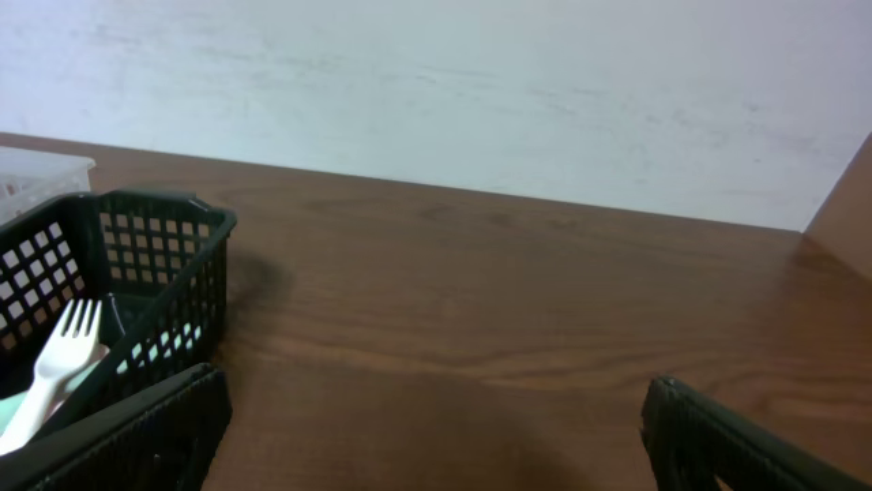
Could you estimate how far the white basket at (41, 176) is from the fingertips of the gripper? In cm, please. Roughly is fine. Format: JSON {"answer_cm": 42}
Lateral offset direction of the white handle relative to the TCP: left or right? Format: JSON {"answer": "left"}
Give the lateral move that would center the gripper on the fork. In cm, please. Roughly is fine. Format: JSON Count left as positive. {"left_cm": 22}
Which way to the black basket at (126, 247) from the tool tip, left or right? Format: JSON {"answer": "left"}
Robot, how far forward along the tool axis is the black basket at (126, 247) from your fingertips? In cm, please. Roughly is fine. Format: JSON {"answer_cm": 23}
